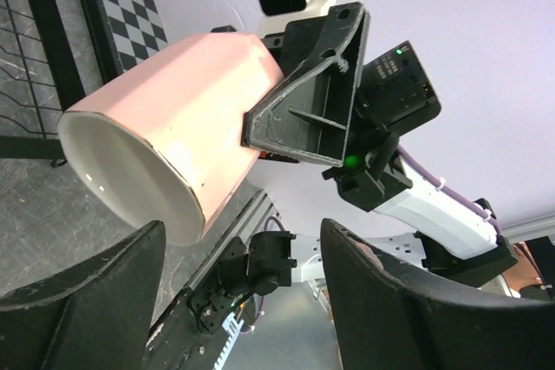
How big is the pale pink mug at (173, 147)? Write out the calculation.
Real size ≈ 11.8 cm
Endpoints: (98, 198), (282, 75)
Size in the image = √((282 − 98)² + (198 − 75)²) = 221 px
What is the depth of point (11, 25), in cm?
43.0
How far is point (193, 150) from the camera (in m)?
0.14
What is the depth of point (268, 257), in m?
0.50
